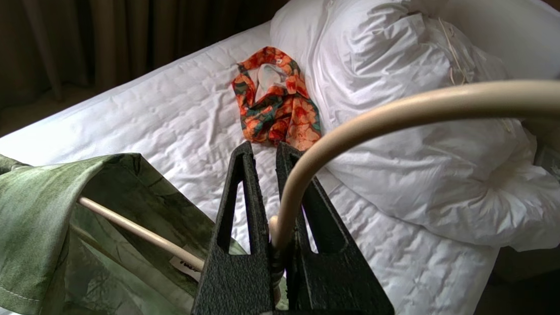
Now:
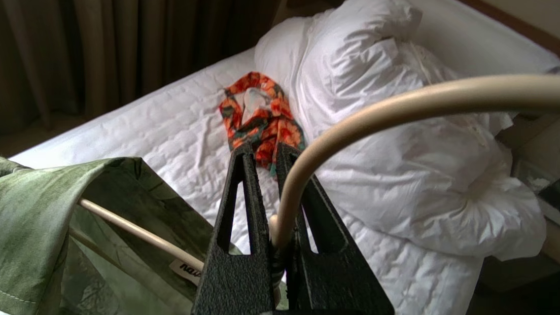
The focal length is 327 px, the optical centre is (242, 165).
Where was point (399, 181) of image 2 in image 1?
[418, 166]
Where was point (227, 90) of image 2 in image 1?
[241, 65]
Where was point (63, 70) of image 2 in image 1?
[73, 41]
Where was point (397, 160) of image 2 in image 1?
[417, 144]
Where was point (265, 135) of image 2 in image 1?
[279, 114]
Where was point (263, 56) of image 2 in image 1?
[279, 30]
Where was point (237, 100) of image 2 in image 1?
[251, 76]
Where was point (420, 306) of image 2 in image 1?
[431, 294]
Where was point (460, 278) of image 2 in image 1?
[475, 268]
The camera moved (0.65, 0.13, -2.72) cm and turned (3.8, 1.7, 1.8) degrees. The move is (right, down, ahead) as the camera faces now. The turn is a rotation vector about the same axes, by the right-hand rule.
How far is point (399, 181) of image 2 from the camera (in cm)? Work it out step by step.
Match in image 1: (418, 166)
Lens distortion: small
Without the rotation = (418, 166) rotated by (-3.8, -1.7, -1.8) degrees = (406, 182)
Parallax in x = 406 − 399 = 7 px, too small to triangulate
Depth ≈ 91.1 cm
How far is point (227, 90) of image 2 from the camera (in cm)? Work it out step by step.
Match in image 1: (241, 65)
Lens distortion: small
Without the rotation = (241, 65) rotated by (-3.8, -1.7, -1.8) degrees = (229, 88)
Parallax in x = 229 − 227 = 2 px, too small to triangulate
Depth ≈ 120.7 cm
